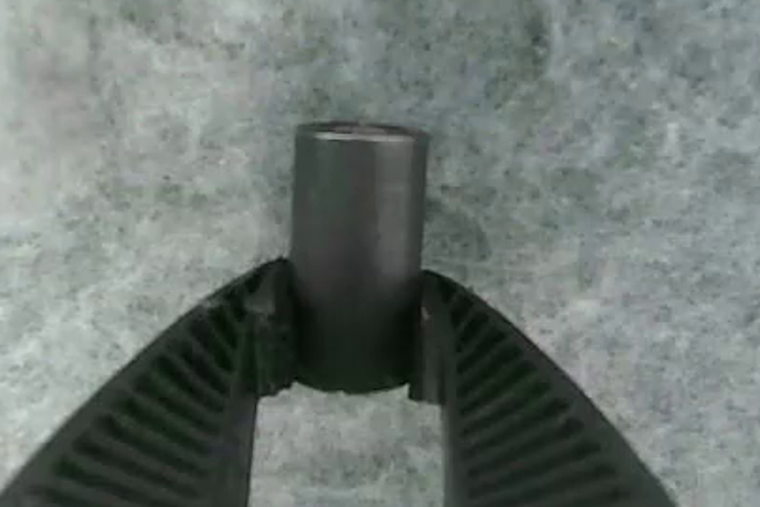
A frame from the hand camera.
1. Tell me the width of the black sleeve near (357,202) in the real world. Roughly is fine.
2 cm
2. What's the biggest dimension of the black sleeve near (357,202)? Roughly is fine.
4 cm
